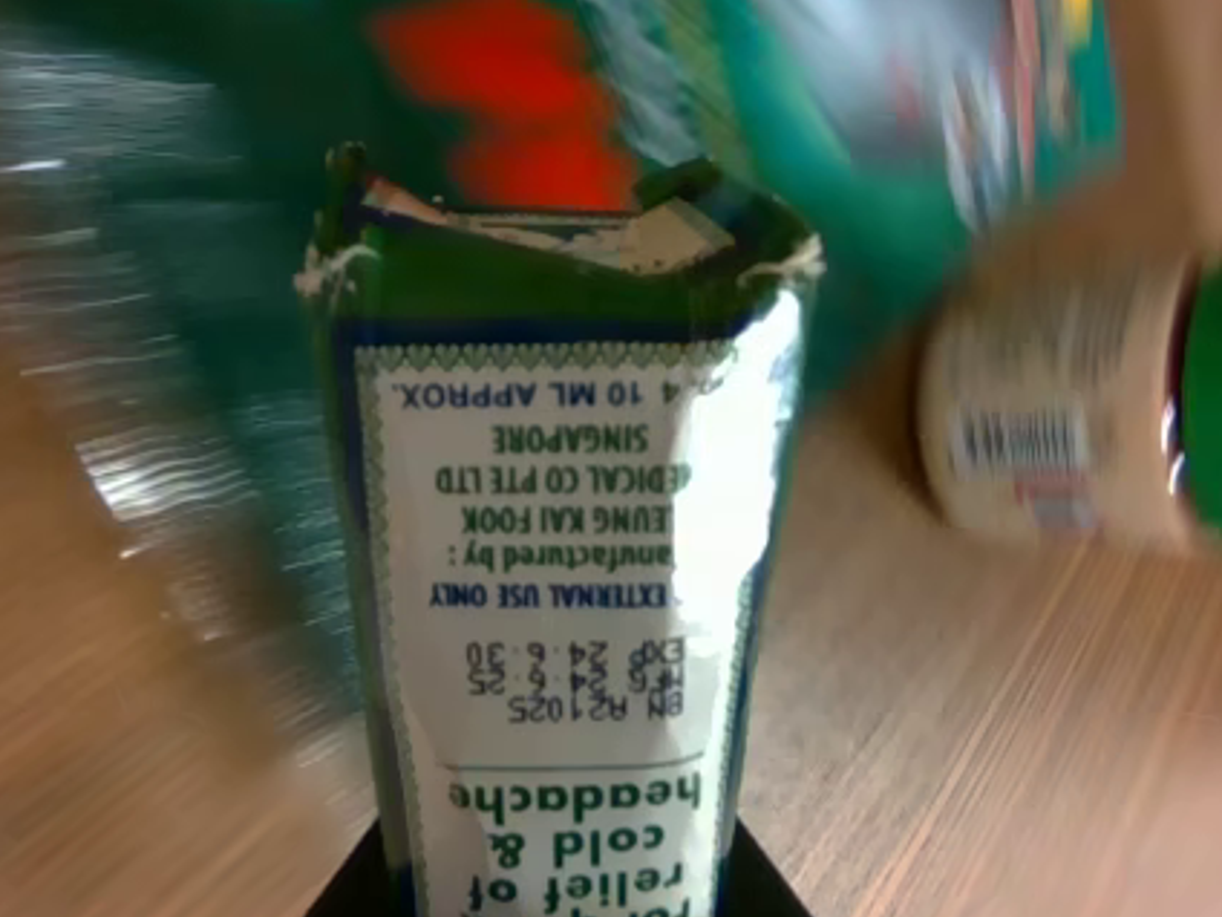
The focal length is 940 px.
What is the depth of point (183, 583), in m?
0.128
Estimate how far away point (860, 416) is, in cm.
22.6
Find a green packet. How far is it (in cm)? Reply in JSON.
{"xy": [563, 350], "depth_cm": 5.3}
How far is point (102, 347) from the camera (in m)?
0.121
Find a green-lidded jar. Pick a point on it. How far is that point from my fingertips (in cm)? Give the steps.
Where the fingertips would meet: pixel (563, 833), depth ≈ 9.5 cm
Green-lidded jar: pixel (1160, 396), depth ≈ 19.8 cm
Ahead = object depth − fingertip depth = 19.8 − 9.5 = 10.3 cm
Right of the fingertips ≈ 12.7 cm
Down from the fingertips ≈ -5.5 cm
Straight-line distance = √(ahead² + right² + down²) = √(10.3² + 12.7² + (-5.5)²) = 17.3 cm
